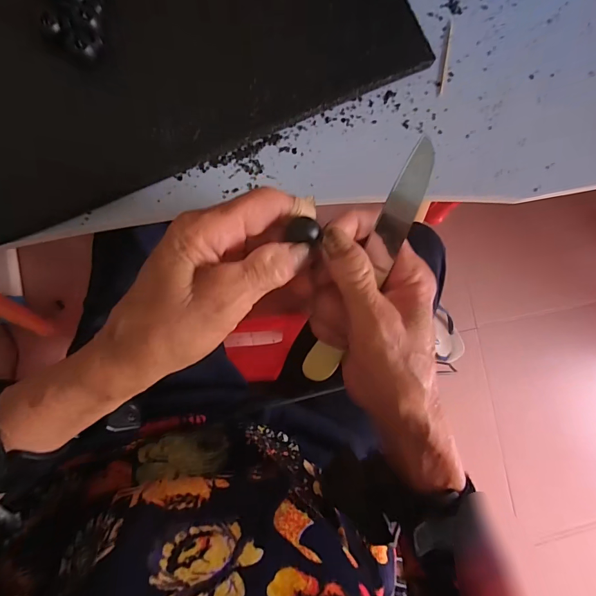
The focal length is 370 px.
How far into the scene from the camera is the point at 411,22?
27.2 centimetres

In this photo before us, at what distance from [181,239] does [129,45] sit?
160 mm

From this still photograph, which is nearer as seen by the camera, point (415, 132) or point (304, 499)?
point (304, 499)

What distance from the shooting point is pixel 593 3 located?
0.293 meters

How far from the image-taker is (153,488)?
238 mm

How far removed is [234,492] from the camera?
0.240m

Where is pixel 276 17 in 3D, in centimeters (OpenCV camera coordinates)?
(-1.5, -19.5, 26.0)

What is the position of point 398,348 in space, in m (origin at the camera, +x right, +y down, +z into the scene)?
(0.052, 0.026, 0.191)

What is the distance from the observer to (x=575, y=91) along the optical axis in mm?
287

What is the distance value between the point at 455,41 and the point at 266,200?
218 millimetres

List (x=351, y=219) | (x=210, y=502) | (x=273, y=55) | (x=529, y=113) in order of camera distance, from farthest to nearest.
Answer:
(x=529, y=113) > (x=273, y=55) > (x=210, y=502) > (x=351, y=219)

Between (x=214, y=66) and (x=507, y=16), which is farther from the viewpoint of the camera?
(x=507, y=16)

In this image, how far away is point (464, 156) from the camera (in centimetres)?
28.0

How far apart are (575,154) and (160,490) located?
379 millimetres

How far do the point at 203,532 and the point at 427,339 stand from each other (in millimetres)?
164

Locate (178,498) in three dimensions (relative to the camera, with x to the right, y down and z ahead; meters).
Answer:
(-0.074, 0.125, 0.233)

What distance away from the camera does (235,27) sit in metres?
0.256

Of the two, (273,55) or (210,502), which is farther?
(273,55)

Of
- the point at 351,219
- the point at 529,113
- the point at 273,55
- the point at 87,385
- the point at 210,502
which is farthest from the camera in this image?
the point at 529,113

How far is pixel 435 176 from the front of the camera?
0.909ft

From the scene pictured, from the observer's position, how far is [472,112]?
0.282 m

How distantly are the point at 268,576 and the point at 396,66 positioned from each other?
32.8cm

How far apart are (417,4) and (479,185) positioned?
14.6cm
